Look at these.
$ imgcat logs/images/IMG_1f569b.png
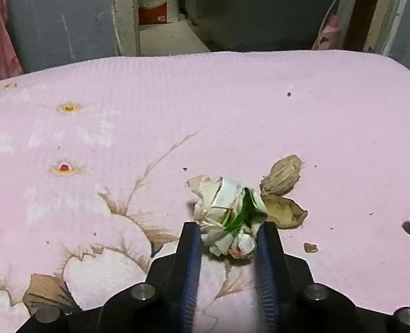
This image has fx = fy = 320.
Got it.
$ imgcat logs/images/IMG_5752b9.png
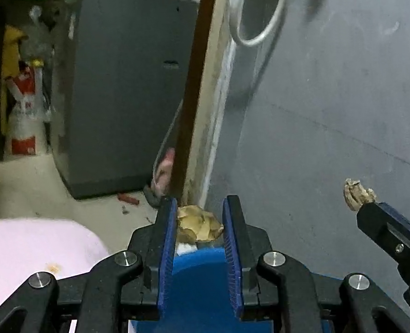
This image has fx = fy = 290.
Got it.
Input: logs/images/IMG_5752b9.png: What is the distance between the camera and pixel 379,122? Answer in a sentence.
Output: The camera is 52.9 cm from pixel 379,122.
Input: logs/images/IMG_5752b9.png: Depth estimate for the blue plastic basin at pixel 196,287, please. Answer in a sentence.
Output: Its depth is about 40.4 cm.
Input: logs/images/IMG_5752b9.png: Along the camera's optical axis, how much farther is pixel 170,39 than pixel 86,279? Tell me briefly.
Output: Roughly 97.1 cm.
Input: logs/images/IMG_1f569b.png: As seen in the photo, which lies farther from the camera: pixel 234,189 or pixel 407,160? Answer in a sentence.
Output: I'd go with pixel 407,160.
